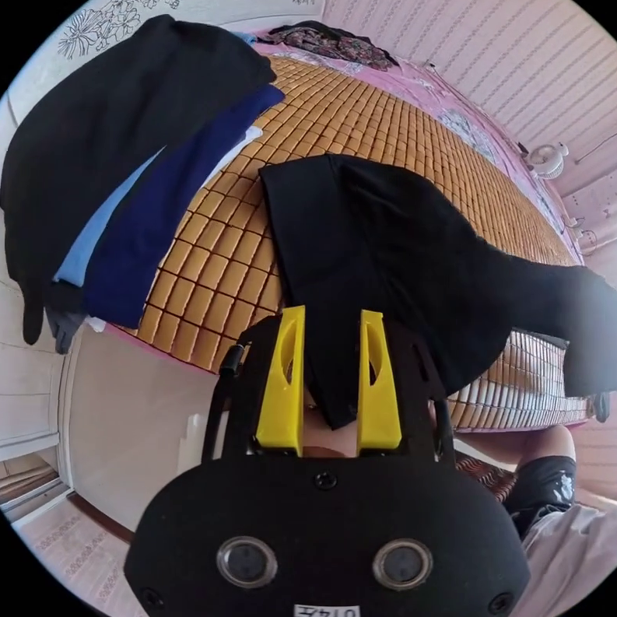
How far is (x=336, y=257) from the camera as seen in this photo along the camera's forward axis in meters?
0.292

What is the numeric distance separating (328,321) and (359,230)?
0.481 feet

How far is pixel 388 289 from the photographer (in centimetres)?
29.6

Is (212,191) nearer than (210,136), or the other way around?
(210,136)

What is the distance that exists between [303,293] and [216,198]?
196mm

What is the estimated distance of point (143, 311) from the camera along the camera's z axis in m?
0.237

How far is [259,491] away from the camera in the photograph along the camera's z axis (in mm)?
44

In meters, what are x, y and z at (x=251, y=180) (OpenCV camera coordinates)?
(-0.094, -0.199, 0.307)

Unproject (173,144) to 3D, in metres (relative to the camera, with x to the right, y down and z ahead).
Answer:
(-0.131, -0.150, 0.148)

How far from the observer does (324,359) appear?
0.259 m

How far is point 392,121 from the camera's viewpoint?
1.478 feet

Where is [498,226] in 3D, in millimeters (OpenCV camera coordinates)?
(541, -243, 451)

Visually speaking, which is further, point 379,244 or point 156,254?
point 379,244

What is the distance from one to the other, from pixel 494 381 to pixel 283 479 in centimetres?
45.9

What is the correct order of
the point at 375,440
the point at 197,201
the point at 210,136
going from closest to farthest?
1. the point at 375,440
2. the point at 210,136
3. the point at 197,201

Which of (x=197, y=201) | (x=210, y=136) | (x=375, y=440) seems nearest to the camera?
(x=375, y=440)

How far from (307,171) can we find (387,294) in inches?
9.02

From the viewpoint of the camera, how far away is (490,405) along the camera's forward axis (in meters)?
0.297

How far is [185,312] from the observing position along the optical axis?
0.247 m

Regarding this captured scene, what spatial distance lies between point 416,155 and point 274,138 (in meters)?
0.352

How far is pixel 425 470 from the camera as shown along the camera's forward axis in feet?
0.145

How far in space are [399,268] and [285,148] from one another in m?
0.296

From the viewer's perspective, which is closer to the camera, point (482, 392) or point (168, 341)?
point (168, 341)
